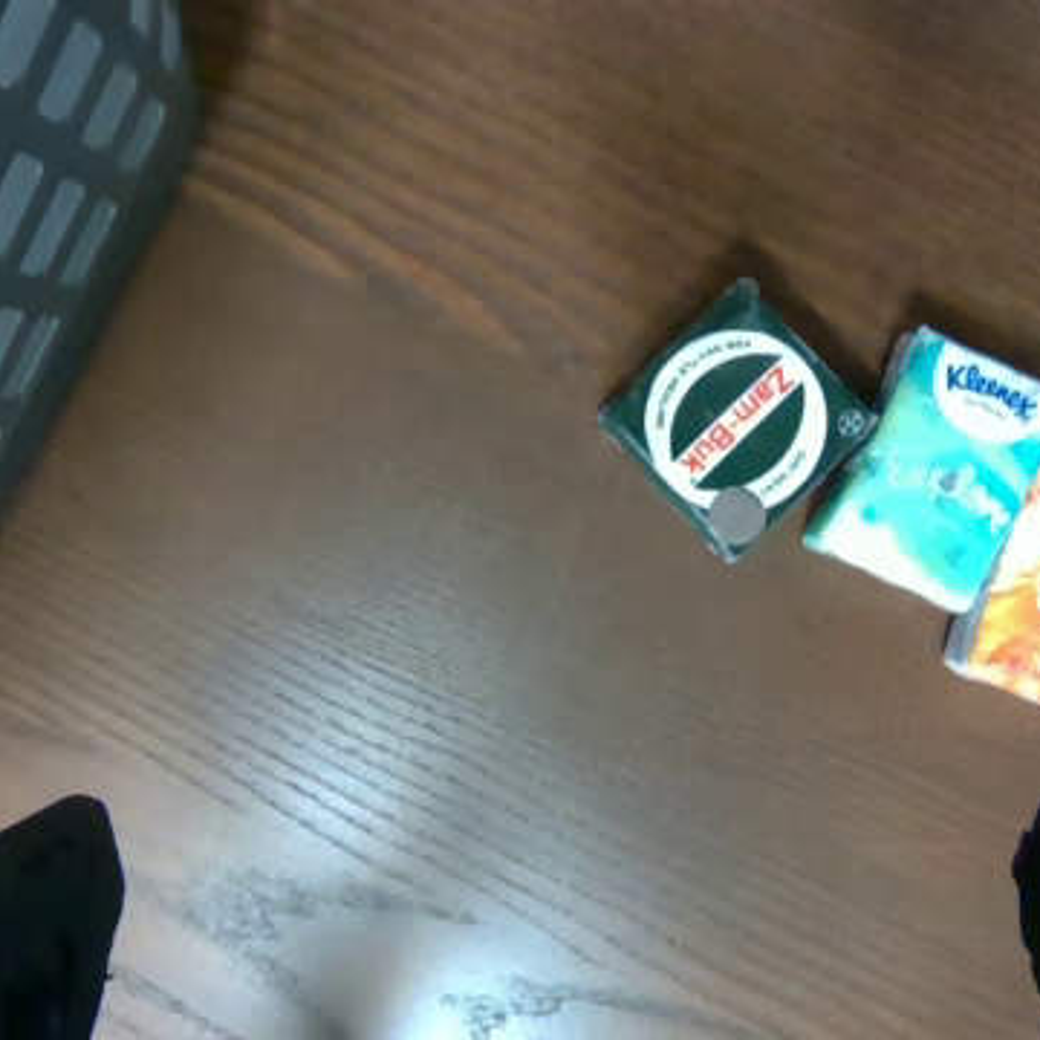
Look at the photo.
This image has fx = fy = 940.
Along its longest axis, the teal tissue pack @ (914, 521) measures 7 centimetres.
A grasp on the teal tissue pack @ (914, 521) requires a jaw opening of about 5 centimetres.
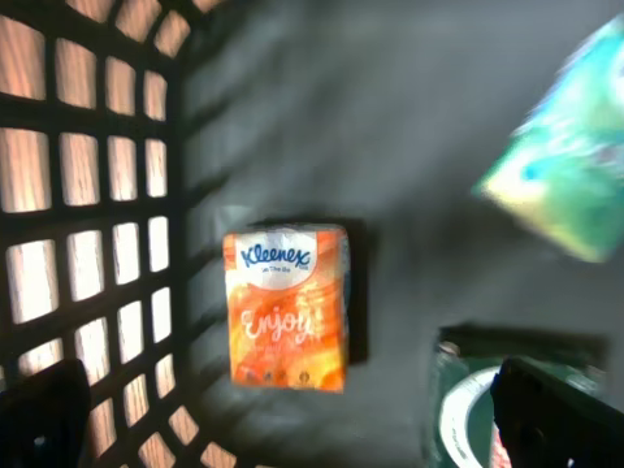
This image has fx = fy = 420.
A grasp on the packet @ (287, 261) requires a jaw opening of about 5 centimetres.
